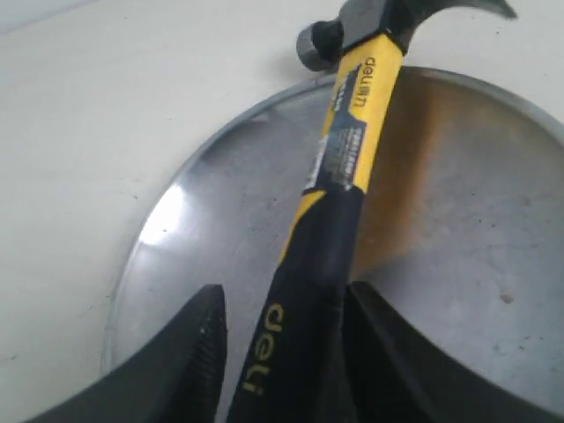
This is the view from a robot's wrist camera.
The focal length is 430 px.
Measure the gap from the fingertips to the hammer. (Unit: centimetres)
1.1
